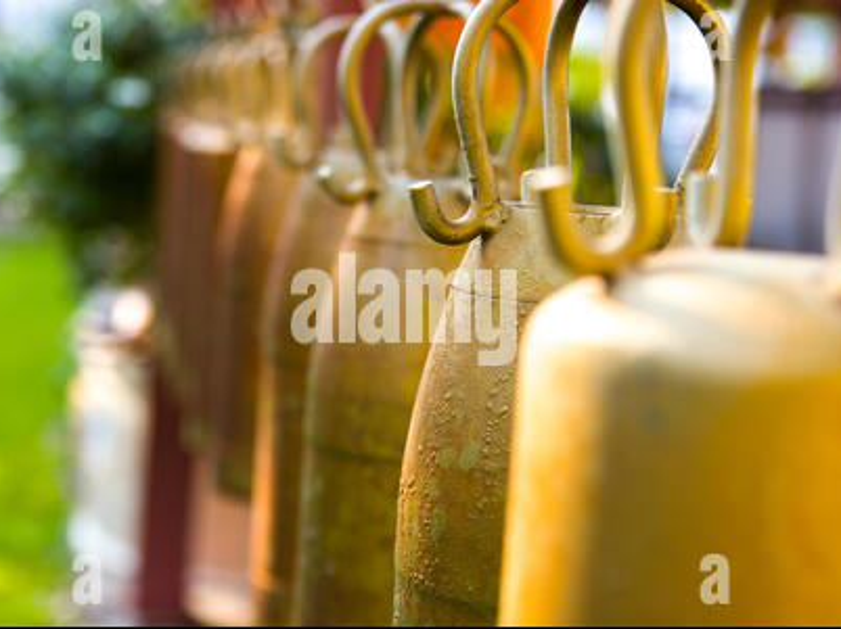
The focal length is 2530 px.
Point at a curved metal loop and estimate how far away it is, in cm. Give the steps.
Pixel: (304, 97)
Opposite edges: (289, 166), (329, 17)
Span in the image = sqrt((329 - 289)**2 + (166 - 17)**2) = 154 px
Real span ~ 13.3 cm
Depth = focal length * real span / span in the image = 2530 * 13.3 / 154 = 218.5 cm
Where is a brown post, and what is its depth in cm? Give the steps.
Pixel: (164, 513)
Opposite edges: (157, 362), (162, 623)
Span in the image = sqrt((162 - 157)**2 + (623 - 362)**2) = 261 px
Real span ~ 39.2 cm
Depth = focal length * real span / span in the image = 2530 * 39.2 / 261 = 380.0 cm
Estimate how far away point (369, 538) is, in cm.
186.6
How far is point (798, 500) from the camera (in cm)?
131.2
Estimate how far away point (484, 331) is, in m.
1.544
